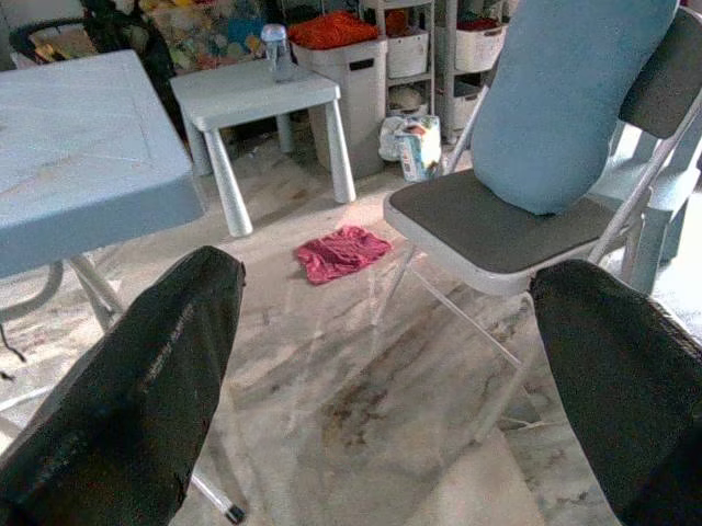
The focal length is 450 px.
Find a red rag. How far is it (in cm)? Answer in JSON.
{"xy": [341, 251], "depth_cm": 142.7}
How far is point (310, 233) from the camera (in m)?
1.532
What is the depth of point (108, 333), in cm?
6.7
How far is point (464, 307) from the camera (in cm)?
118.6
